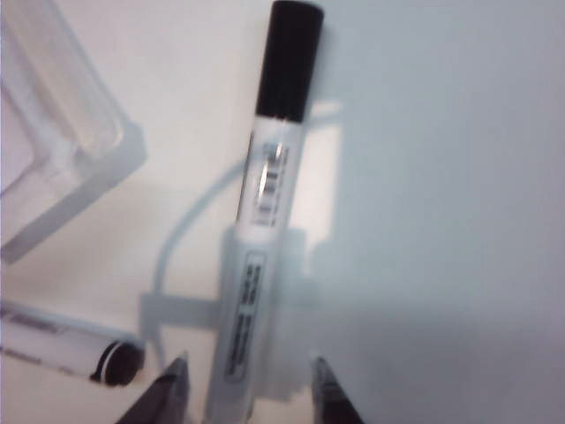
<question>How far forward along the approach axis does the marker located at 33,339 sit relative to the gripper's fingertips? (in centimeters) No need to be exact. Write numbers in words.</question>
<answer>Four centimetres.</answer>
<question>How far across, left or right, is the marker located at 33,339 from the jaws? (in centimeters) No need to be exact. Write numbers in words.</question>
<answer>Left by nine centimetres.</answer>
